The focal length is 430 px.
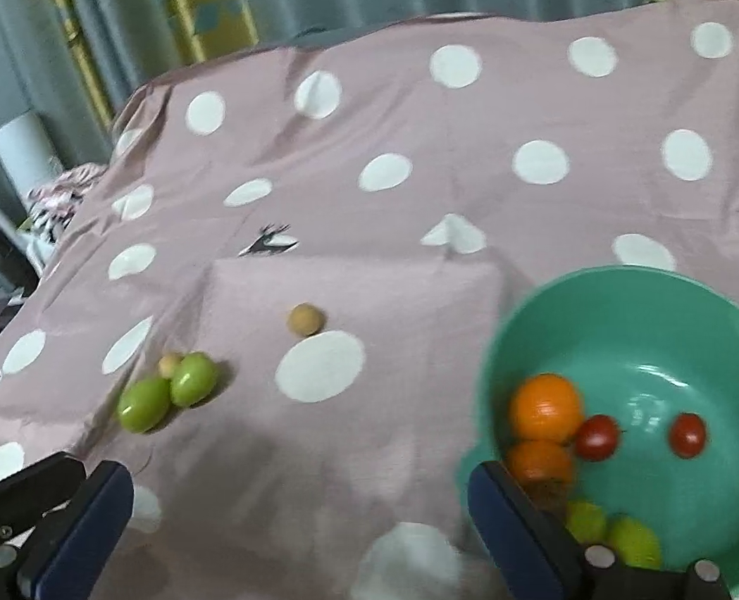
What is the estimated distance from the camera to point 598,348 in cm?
26.5

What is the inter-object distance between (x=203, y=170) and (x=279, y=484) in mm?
543

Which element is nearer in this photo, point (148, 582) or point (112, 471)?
point (112, 471)

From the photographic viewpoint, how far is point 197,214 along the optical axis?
22.63 inches

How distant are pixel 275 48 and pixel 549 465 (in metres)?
0.637

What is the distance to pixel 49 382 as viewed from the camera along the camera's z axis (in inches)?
13.88

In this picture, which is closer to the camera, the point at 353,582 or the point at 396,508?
the point at 353,582

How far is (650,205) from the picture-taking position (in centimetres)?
41.7

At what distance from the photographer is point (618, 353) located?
0.262 metres

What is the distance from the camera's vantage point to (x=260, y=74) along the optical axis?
57.8cm

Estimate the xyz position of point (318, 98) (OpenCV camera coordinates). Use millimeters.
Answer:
(-65, -294, 577)

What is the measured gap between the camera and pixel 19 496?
0.089 m

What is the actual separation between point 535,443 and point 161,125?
0.702 metres

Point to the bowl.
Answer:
[725, 337]

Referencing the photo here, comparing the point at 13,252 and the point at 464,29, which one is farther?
the point at 13,252

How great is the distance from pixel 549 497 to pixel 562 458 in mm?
24

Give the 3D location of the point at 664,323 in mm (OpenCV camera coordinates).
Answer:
(200, 9, 241)

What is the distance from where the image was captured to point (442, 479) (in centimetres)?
21.2
